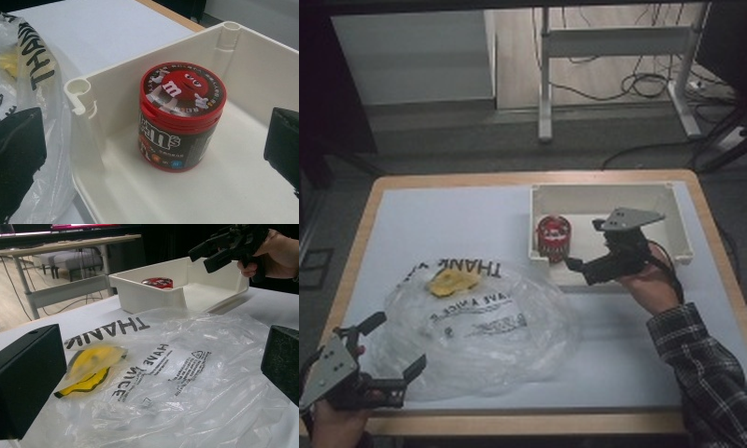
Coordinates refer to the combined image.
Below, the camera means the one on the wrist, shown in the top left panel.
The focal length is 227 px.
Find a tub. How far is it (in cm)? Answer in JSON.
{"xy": [181, 115], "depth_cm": 15.1}
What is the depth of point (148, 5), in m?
0.483
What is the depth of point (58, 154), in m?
0.165
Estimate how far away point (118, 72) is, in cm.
18.1
